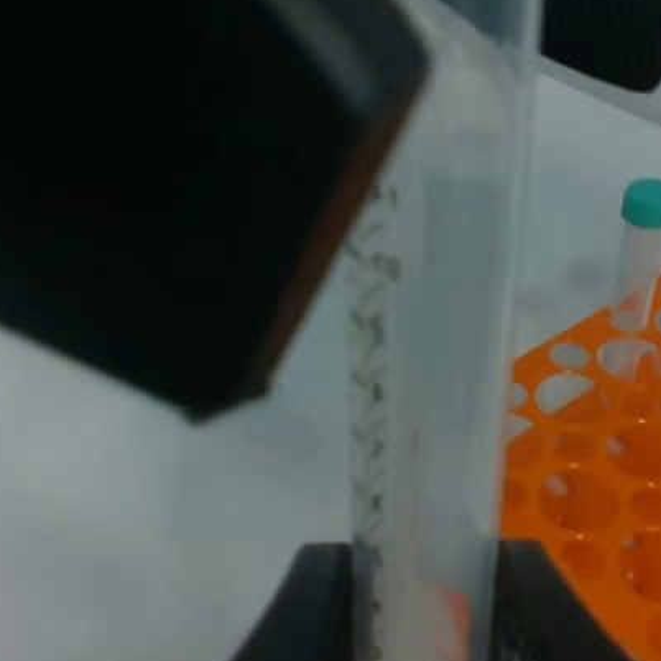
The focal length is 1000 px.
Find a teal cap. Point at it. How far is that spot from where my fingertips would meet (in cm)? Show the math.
Where the fingertips would meet: at (407, 607), depth ~ 12.0 cm
Teal cap: at (651, 199), depth ~ 38.6 cm
Forward = object depth - fingertip depth = 38.6 - 12.0 = 26.6 cm
Right of the fingertips ~ 9.9 cm
Down from the fingertips ~ -9.1 cm
Straight-line distance = sqrt(forward**2 + right**2 + down**2) = sqrt(26.6**2 + 9.9**2 + (-9.1)**2) = 29.8 cm
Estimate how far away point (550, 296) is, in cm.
53.6
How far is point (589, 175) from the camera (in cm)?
62.8
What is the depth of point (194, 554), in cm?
40.4
